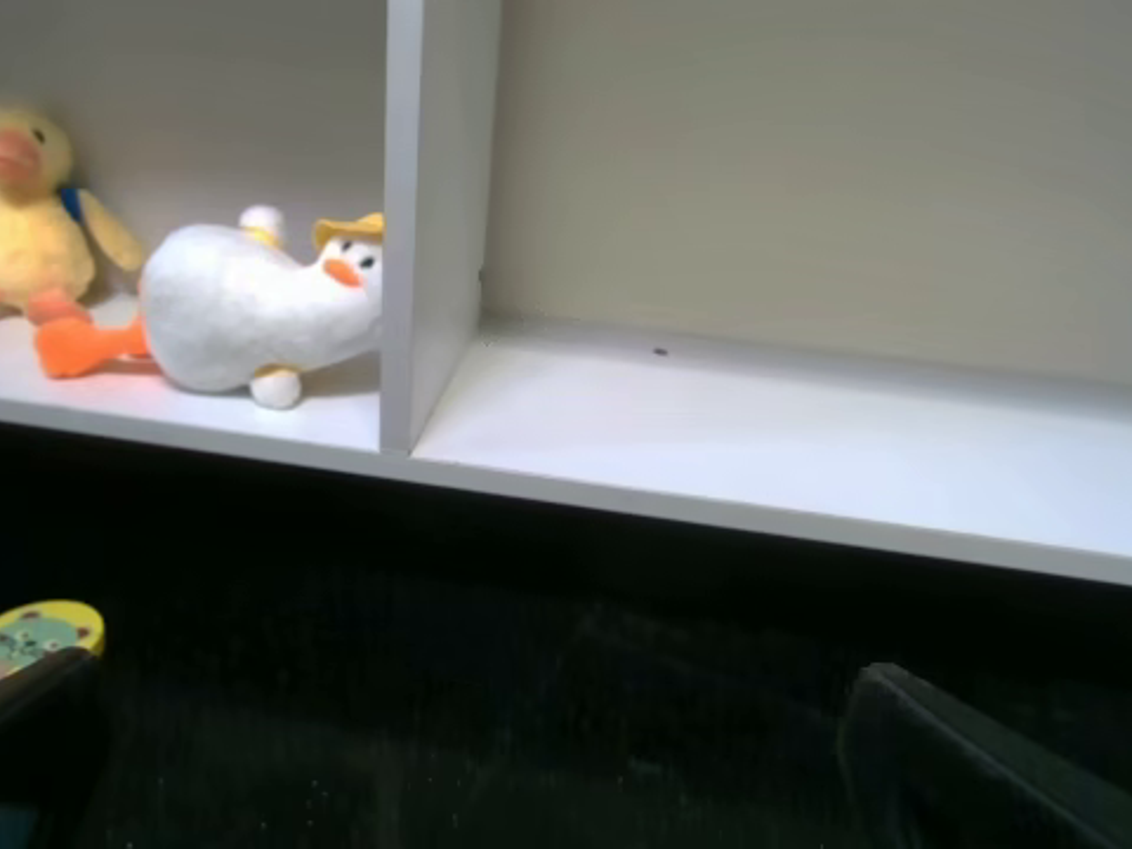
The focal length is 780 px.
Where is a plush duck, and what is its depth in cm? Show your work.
Pixel: (22, 215)
Edges: (18, 108), (25, 313)
Apparent size = √((25 − 18)² + (313 − 108)²) = 205 px
Physical size ≈ 11.1 cm
Distance = focal length × physical size / apparent size = 780 × 11.1 / 205 = 42.2 cm
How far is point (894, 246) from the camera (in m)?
0.43
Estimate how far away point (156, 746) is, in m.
0.29
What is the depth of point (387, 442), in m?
0.33
